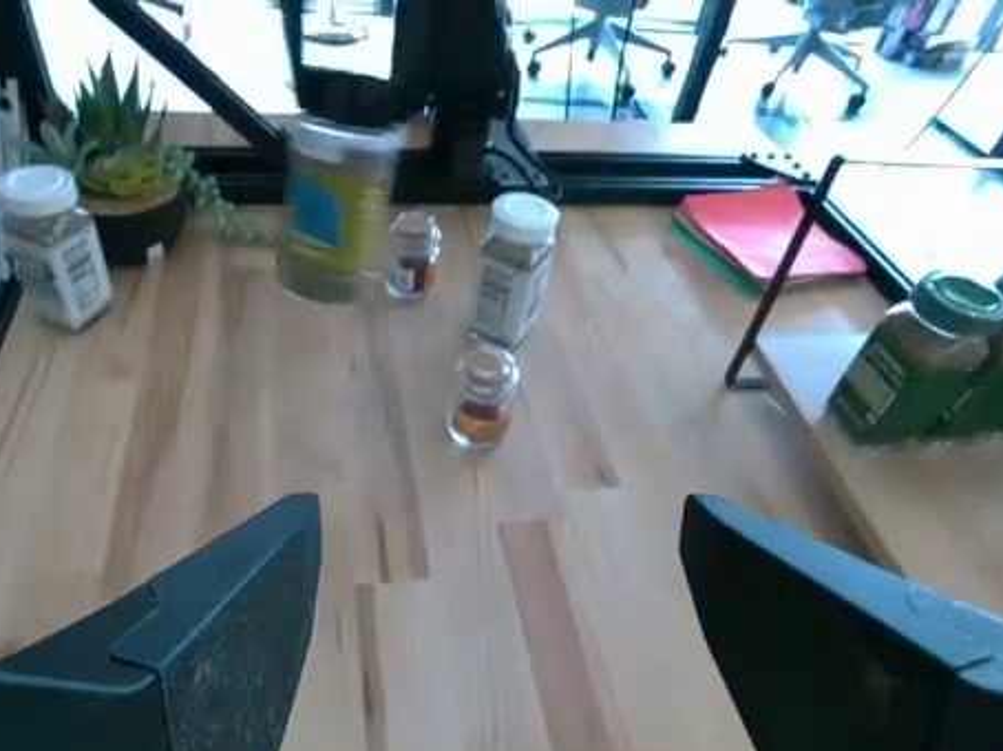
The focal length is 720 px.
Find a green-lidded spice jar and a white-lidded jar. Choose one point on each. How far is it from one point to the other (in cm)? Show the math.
Green-lidded spice jar: pixel (922, 354), depth ≈ 38.4 cm
White-lidded jar: pixel (520, 244), depth ≈ 47.6 cm
Offset across the image ≈ 22.2 cm
Depth offset = 47.6 − 38.4 = 9.2 cm
Straight-line distance = √(offset across the image² + depth offset²) = √(22.2² + 9.2²) = 24.0 cm
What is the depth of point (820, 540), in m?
0.446
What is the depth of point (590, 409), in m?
0.508
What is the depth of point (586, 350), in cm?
55.3
